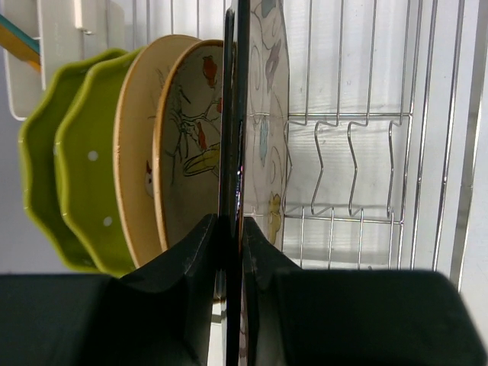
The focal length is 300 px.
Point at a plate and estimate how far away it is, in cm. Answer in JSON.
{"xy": [146, 76], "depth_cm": 17.1}
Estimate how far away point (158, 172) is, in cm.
15.6
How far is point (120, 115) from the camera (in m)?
0.153
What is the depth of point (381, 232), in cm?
32.7
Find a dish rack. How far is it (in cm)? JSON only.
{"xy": [382, 150], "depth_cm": 31.8}
